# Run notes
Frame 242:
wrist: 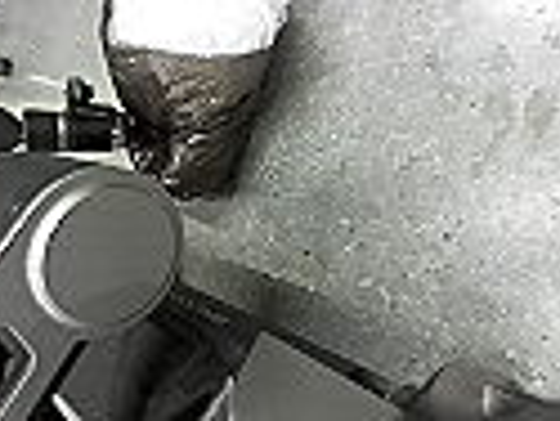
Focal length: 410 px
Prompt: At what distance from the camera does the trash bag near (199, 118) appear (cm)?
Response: 53.5

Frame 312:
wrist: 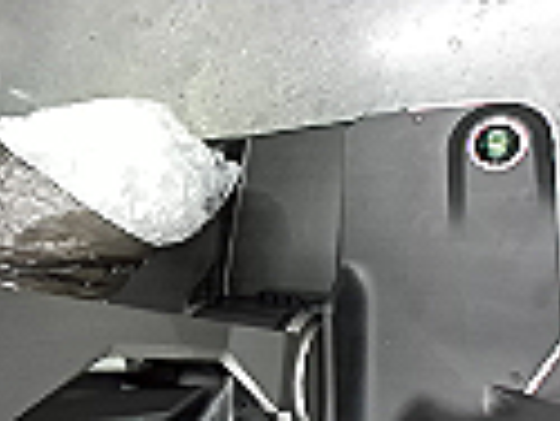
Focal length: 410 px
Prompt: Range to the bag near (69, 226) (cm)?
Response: 43.0

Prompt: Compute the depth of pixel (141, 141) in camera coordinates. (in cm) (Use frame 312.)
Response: 45.9

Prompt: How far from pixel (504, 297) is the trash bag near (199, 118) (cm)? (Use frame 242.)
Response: 41.4

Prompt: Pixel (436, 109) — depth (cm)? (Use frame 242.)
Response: 43.8

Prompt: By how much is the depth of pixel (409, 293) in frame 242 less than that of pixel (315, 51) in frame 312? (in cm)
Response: 36.5

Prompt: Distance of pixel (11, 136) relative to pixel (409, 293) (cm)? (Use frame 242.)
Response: 62.2

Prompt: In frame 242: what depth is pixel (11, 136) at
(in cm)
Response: 64.3

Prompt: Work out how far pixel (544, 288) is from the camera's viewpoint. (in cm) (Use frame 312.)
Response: 36.6

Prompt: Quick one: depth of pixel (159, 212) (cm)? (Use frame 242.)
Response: 30.7

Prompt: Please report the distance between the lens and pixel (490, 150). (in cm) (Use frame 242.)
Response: 40.0

